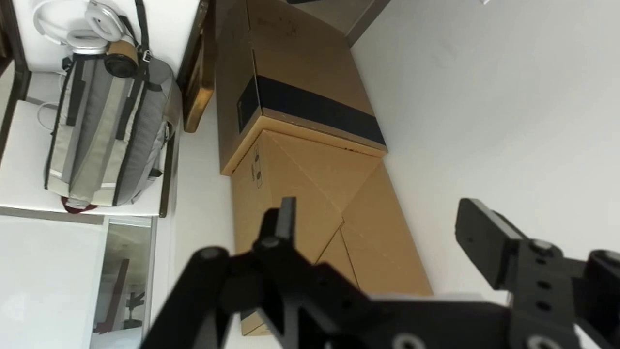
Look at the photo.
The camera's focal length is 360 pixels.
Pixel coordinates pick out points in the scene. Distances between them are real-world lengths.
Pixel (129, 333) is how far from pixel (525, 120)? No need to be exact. The actual distance between pixel (525, 120) and pixel (129, 333) is close to 129 centimetres.
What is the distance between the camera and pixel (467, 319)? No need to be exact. From the viewpoint of this photo, pixel (467, 319) is 9 centimetres away.
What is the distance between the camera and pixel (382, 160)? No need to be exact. Pixel (382, 160) sits 140 centimetres from the camera.
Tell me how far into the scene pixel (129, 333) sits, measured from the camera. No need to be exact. From the lens, pixel (129, 333) is about 106 centimetres away.
